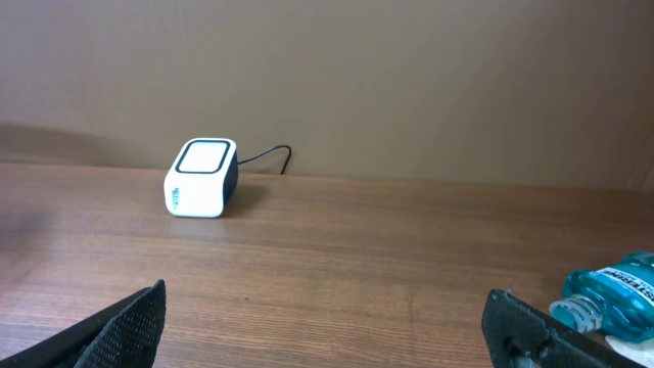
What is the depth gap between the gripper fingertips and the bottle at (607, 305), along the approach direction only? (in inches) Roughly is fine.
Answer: around 6 in
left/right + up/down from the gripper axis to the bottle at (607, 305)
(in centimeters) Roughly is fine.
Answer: 25 cm to the right and 15 cm down
